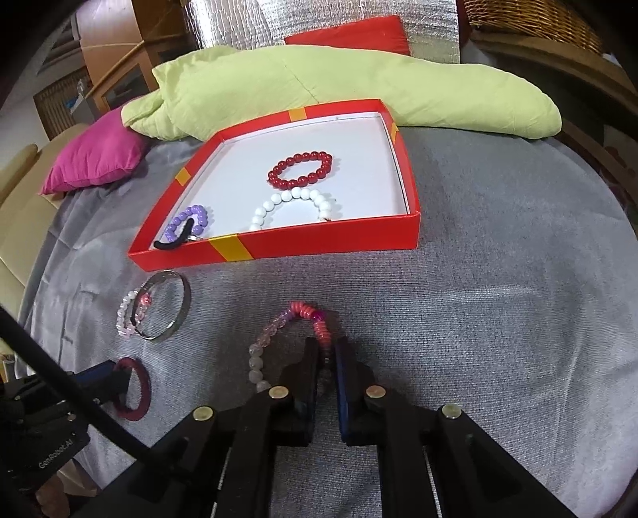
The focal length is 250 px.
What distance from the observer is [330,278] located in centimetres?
15.3

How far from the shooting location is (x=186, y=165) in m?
0.268

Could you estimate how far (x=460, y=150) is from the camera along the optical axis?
0.752 ft

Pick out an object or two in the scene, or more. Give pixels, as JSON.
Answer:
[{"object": "pink-and-clear bead bracelet", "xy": [278, 325]}]

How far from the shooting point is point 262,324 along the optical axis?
0.142 meters

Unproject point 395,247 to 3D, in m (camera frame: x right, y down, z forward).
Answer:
(0.047, -0.022, 0.153)

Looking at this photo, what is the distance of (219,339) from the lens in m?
0.142

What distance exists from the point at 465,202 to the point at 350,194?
0.327 ft

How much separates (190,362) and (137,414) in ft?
0.209

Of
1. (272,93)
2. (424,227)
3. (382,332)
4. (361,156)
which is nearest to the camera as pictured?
(382,332)

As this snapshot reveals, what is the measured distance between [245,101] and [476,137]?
355 mm

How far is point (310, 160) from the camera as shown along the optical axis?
232 mm

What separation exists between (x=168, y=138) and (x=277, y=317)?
494 mm

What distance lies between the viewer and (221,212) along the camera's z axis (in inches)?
8.61

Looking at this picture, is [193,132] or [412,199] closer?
[412,199]

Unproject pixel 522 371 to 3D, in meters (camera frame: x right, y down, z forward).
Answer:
(0.109, 0.050, 0.094)

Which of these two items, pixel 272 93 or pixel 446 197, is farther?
pixel 272 93

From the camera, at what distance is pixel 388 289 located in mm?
140
